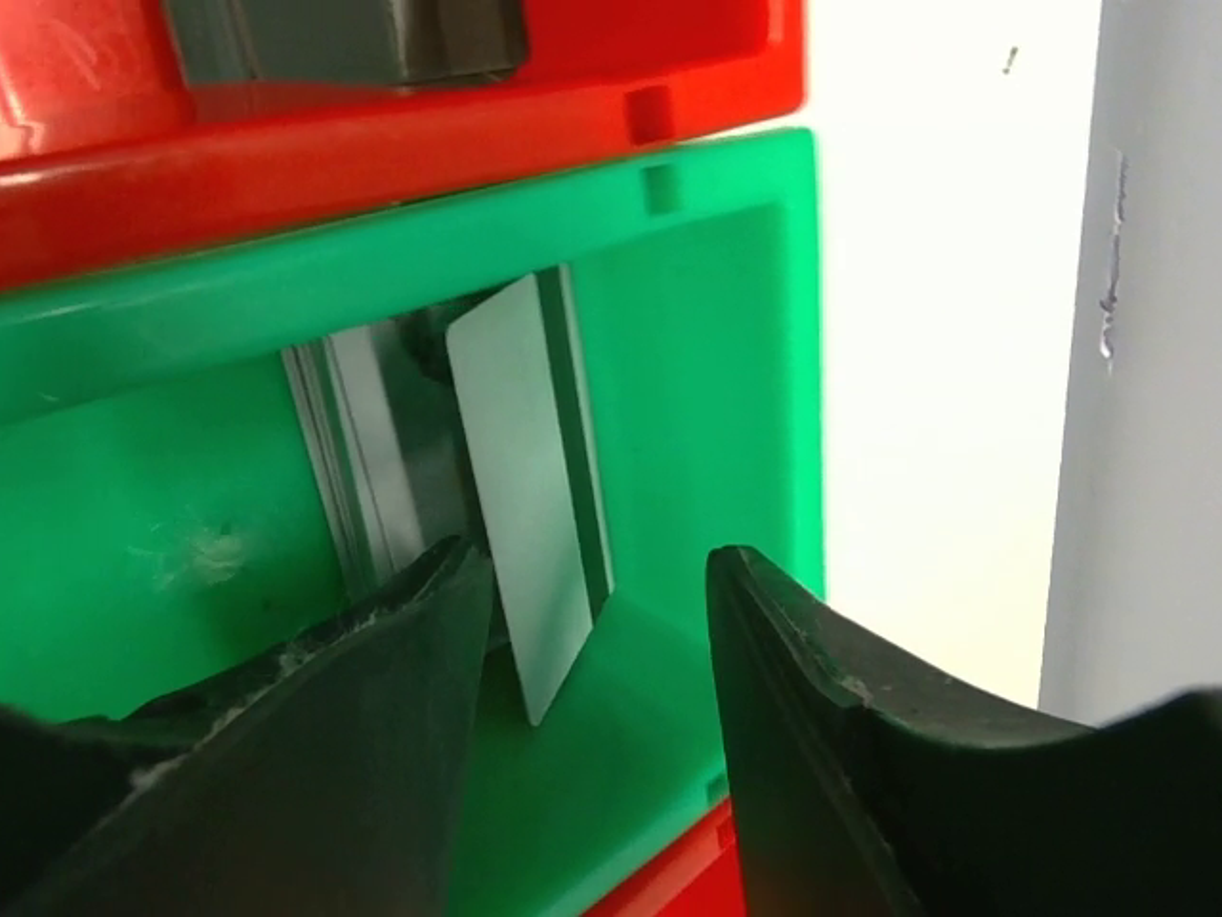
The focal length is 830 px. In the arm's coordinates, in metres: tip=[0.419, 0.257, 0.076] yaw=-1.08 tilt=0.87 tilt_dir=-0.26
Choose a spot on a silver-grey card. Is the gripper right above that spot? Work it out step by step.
Silver-grey card: at (529, 486)
Spot straight below the gripper: (511, 513)
Gap right in the image ≈ 0.005 m
Gap up in the image ≈ 0.004 m
Image right, in the arm's axes = (cos(yaw), sin(yaw)) = (cos(-1.08), sin(-1.08)) = (0.471, -0.882)
Image up, in the arm's axes = (-sin(yaw), cos(yaw)) = (0.882, 0.471)
Move = gap right × image right + gap up × image up = 0.005 × (0.471, -0.882) + 0.004 × (0.882, 0.471) = (0.006, -0.003) m
Goal = tip + move = (0.419, 0.257) + (0.006, -0.003) = (0.425, 0.254) m
Distance to move = √(0.006² + (-0.003)²) = 0.007 m
Lined up (within 0.02 m)? 0.007 < 0.02, so yes
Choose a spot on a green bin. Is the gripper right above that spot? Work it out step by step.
Green bin: at (35, 514)
Spot straight below the gripper: (511, 513)
Gap right in the image ≈ -0.079 m
Gap up in the image ≈ 0.008 m
Image right, in the arm's axes = (cos(yaw), sin(yaw)) = (cos(-1.08), sin(-1.08)) = (0.471, -0.882)
Image up, in the arm's axes = (-sin(yaw), cos(yaw)) = (0.882, 0.471)
Move = gap right × image right + gap up × image up = -0.079 × (0.471, -0.882) + 0.008 × (0.882, 0.471) = (-0.030, 0.073) m
Goal = tip + move = (0.419, 0.257) + (-0.030, 0.073) = (0.389, 0.330) m
Distance to move = √((-0.030)² + 0.073²) = 0.079 m
Lined up (within 0.02 m)? 0.079 ≥ 0.02, so no
